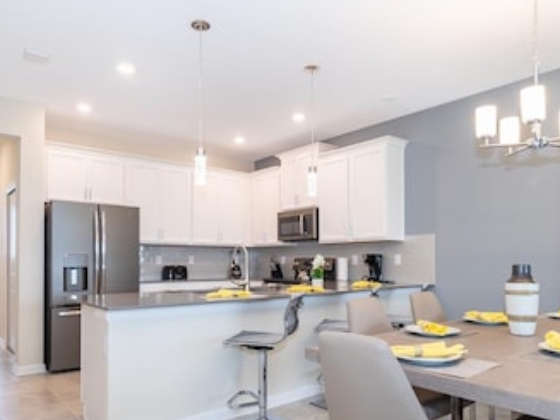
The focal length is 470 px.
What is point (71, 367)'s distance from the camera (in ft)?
15.5

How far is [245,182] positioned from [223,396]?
12.7 feet

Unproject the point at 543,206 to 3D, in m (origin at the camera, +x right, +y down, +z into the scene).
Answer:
(2.27, -0.02, 3.99)

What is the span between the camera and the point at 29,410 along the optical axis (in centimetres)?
352

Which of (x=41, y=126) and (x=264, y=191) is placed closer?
(x=41, y=126)

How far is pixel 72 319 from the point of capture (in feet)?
15.5

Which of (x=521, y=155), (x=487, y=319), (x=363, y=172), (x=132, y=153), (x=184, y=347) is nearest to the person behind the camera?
(x=487, y=319)

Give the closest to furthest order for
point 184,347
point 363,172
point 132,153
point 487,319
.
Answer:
point 487,319 → point 184,347 → point 363,172 → point 132,153

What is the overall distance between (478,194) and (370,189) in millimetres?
1079

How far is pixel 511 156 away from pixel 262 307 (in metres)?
2.61

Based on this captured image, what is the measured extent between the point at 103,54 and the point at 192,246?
3214mm

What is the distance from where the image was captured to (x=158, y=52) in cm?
363

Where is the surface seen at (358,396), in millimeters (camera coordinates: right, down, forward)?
(245, 579, 1415)

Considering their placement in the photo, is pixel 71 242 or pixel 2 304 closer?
pixel 71 242

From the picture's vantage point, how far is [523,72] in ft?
13.1

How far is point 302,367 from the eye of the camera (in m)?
3.81

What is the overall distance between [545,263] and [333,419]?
3188 mm

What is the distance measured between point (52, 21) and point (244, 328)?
245cm

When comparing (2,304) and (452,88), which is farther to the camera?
(2,304)

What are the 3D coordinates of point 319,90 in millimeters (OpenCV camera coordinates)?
(371, -1101, 4415)

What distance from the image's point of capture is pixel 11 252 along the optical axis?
17.9ft

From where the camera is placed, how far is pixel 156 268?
20.2ft

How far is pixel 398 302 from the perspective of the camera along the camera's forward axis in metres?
4.56
